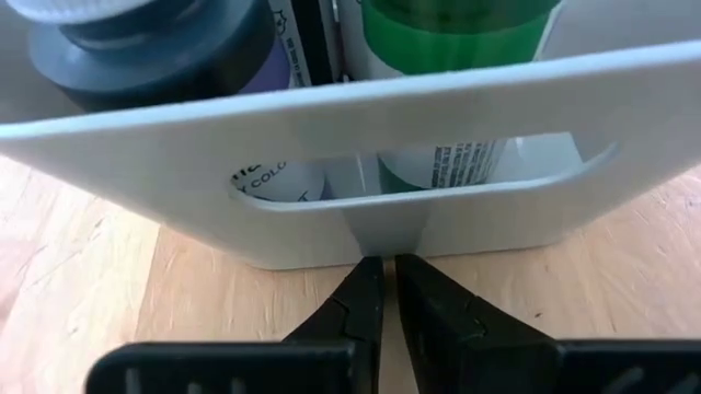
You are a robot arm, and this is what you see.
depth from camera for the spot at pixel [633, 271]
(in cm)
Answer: 10.6 cm
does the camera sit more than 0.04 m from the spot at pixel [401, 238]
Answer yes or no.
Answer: yes
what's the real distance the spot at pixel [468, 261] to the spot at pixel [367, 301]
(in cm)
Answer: 5.2 cm
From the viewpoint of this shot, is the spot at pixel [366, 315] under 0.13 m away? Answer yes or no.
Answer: yes
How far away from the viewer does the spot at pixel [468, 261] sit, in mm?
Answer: 114 mm
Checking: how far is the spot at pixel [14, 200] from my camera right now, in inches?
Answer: 5.7 in
